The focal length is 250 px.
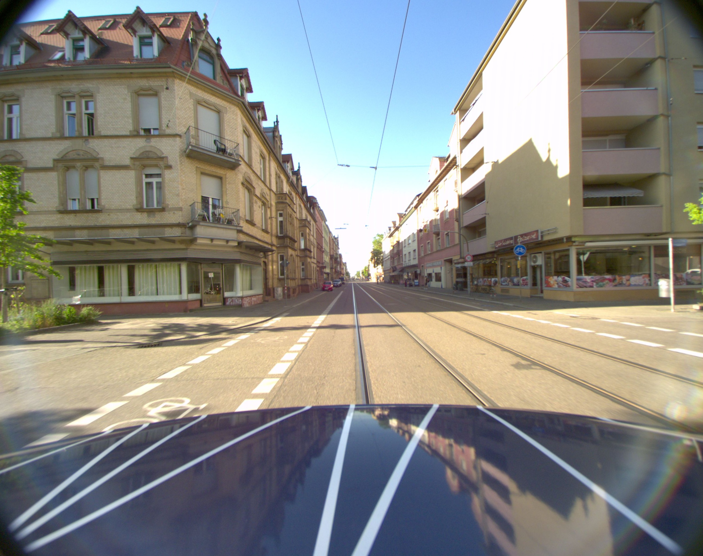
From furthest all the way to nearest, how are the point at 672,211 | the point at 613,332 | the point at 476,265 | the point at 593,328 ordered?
the point at 476,265, the point at 672,211, the point at 593,328, the point at 613,332

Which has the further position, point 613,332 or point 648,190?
point 648,190

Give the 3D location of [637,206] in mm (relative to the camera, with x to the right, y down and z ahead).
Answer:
(14790, -3844, 12819)

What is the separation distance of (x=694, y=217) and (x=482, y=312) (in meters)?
9.12

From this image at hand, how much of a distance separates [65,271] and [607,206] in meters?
29.2

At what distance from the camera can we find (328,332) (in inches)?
315

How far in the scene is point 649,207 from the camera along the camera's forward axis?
11.8 metres

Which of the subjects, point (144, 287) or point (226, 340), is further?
point (144, 287)

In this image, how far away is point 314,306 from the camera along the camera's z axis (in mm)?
15886

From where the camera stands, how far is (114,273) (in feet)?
42.9

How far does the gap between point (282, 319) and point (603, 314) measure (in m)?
13.2

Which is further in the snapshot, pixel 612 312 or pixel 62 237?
pixel 62 237

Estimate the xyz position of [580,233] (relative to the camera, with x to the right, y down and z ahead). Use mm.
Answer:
(10789, -2248, 11690)

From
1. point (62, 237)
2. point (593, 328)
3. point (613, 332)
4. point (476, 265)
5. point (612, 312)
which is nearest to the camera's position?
point (613, 332)

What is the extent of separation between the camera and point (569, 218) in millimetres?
11794

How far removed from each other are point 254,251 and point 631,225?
67.5 feet

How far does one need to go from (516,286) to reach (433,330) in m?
12.7

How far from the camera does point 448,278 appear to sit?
30.1 meters

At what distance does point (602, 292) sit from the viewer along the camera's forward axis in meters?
12.5

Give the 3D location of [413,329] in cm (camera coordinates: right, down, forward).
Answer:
(195, 156, 796)

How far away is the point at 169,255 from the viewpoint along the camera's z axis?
12.5 meters

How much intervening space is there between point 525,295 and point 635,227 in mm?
5952

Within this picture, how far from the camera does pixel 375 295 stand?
23.4 m
